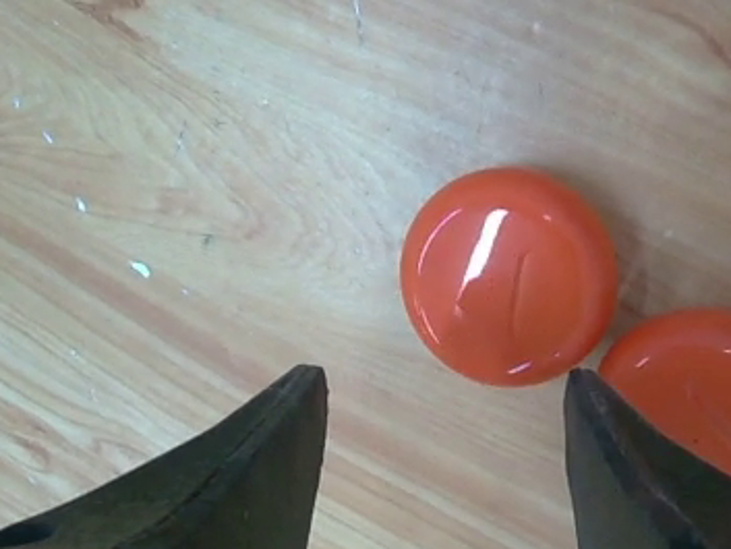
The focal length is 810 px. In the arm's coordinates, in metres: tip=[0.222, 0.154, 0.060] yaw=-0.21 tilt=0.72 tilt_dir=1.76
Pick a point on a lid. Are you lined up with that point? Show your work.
Lid: at (510, 268)
Spot straight below the gripper: (493, 346)
Error right in the image ≈ 0.003 m
Error up in the image ≈ 0.018 m
Image right, in the arm's axes = (cos(yaw), sin(yaw)) = (cos(-0.21), sin(-0.21)) = (0.978, -0.208)
Image up, in the arm's axes = (-sin(yaw), cos(yaw)) = (0.208, 0.978)
Move = error right × image right + error up × image up = 0.003 × (0.978, -0.208) + 0.018 × (0.208, 0.978) = (0.007, 0.017) m
Target = tip + move = (0.222, 0.154) + (0.007, 0.017) = (0.229, 0.171) m
Distance to move = √(0.007² + 0.017²) = 0.018 m
Lined up (within 0.02 m)? 0.018 < 0.02, so yes
